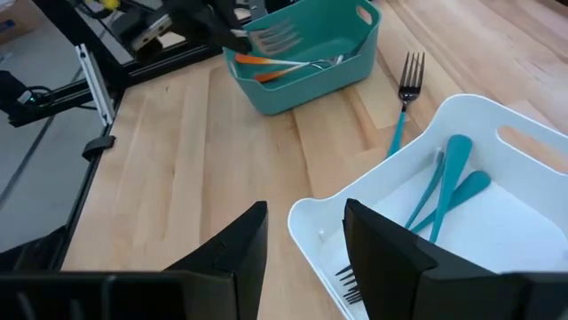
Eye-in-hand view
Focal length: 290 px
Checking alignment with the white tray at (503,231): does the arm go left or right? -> right
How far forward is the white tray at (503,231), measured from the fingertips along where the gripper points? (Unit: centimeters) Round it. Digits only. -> 11
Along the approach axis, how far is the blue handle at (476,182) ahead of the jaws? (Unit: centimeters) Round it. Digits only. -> 15
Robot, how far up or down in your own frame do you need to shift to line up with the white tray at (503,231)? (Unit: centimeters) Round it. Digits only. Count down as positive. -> +8
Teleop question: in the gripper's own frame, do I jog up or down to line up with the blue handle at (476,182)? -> down
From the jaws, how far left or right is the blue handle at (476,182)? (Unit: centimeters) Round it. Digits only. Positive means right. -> +17
